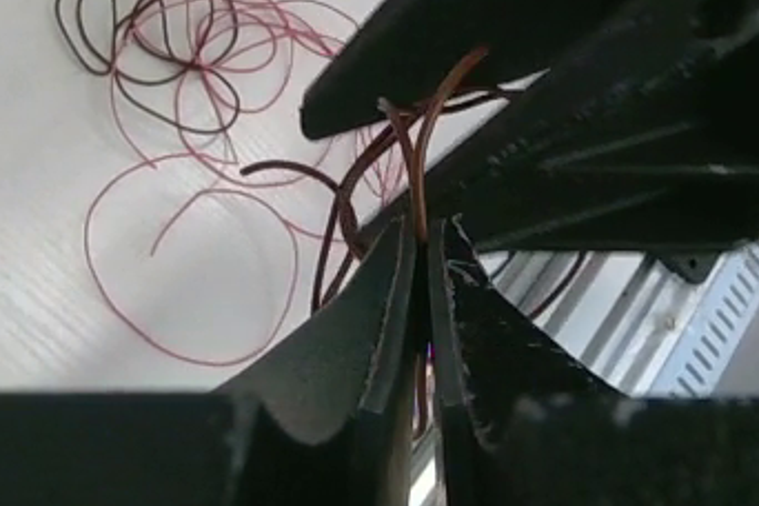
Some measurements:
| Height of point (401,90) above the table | 27.1 centimeters |
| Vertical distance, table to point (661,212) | 29.3 centimeters |
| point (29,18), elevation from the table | 0.0 centimeters |
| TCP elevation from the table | 29.9 centimeters |
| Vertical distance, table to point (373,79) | 27.2 centimeters |
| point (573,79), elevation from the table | 31.5 centimeters |
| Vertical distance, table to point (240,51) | 0.0 centimeters |
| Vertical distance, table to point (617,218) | 28.9 centimeters |
